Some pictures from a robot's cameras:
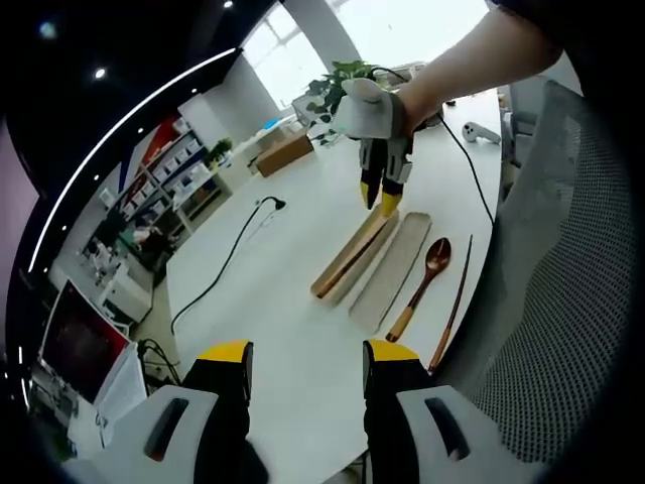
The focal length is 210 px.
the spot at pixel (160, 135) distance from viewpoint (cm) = 389.0
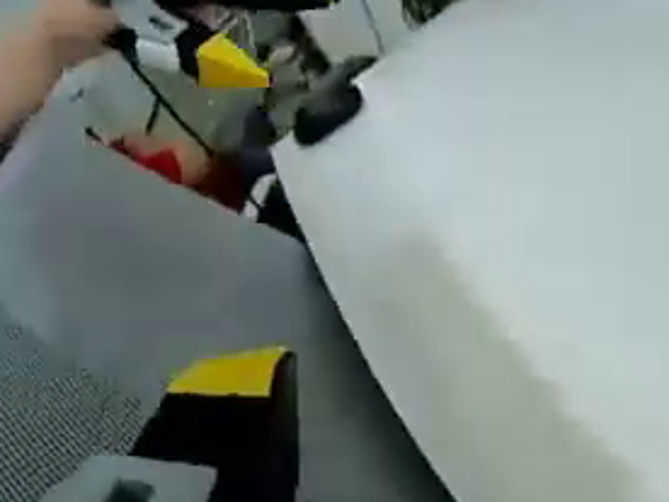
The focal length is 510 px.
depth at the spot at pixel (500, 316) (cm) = 31.1
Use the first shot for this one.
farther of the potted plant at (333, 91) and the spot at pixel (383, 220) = potted plant at (333, 91)
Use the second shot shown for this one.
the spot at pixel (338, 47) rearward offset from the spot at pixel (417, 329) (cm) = 189.3
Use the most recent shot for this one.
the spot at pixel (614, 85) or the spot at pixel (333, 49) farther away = spot at pixel (333, 49)
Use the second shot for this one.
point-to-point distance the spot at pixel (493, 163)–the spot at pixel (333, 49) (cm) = 204.4
